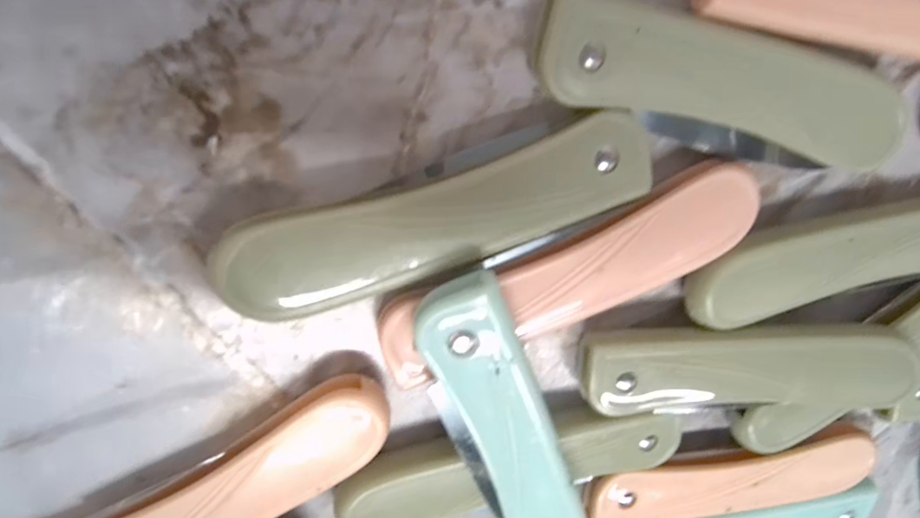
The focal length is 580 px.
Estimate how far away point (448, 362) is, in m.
0.130
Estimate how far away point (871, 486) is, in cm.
20.2
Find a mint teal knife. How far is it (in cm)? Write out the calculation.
Pixel: (492, 409)
Edges: (461, 455), (551, 420)
Size in pixels = √((551 - 461)² + (455 - 420)²) = 97 px
Actual size ≈ 2.3 cm
Depth = focal length × actual size / size in pixels = 580 × 2.3 / 97 = 13.8 cm
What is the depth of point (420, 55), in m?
0.121
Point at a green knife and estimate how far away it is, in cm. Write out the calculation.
Pixel: (302, 261)
Edges: (214, 287), (648, 154)
Size in pixels = √((648 - 214)² + (287 - 154)²) = 454 px
Actual size ≈ 9.7 cm
Depth = focal length × actual size / size in pixels = 580 × 9.7 / 454 = 12.4 cm
